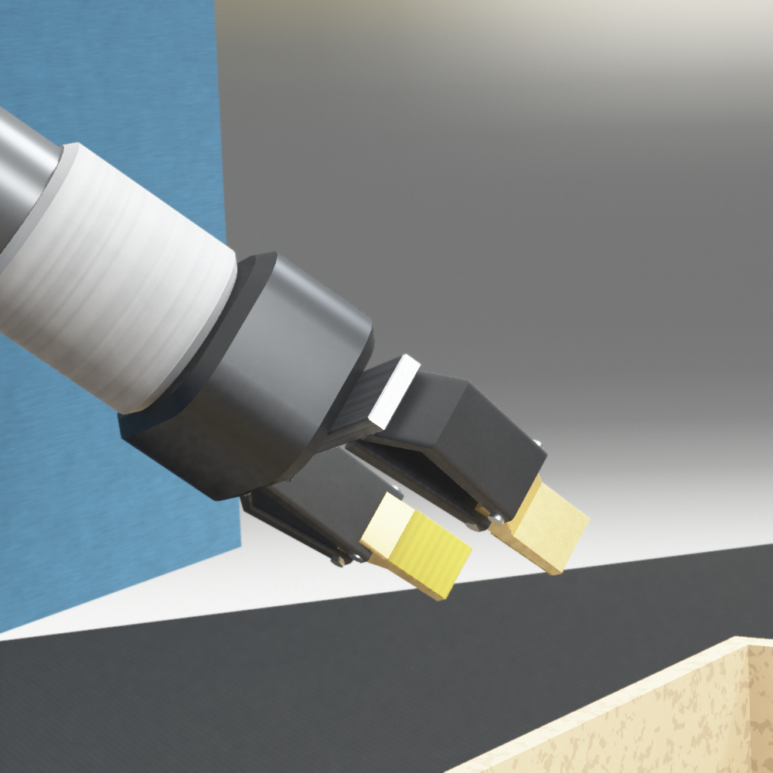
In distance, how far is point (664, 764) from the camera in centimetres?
83.8

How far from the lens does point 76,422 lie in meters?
5.59

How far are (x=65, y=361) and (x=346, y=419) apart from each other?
8.0cm

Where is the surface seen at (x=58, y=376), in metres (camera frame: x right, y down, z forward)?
(-0.596, -0.018, 5.531)

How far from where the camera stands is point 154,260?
83.4 cm

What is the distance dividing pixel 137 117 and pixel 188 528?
0.81m

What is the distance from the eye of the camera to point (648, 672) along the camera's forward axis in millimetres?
4891

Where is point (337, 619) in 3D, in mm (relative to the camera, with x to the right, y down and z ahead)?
(-87, 413, 5391)

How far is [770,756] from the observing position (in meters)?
0.88

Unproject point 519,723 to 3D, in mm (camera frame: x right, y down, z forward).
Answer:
(200, 509, 4595)

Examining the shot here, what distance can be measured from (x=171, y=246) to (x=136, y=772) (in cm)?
363.3

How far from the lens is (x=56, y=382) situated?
5525 millimetres

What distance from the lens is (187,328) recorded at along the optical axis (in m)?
0.83

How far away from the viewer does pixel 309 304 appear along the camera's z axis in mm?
841

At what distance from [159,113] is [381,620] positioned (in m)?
1.12

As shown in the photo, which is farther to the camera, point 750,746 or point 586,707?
point 750,746

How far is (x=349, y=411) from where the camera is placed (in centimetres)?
83.6

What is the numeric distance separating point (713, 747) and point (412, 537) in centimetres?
11.8

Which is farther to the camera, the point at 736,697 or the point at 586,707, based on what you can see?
the point at 736,697

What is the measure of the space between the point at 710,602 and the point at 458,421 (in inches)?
182.29
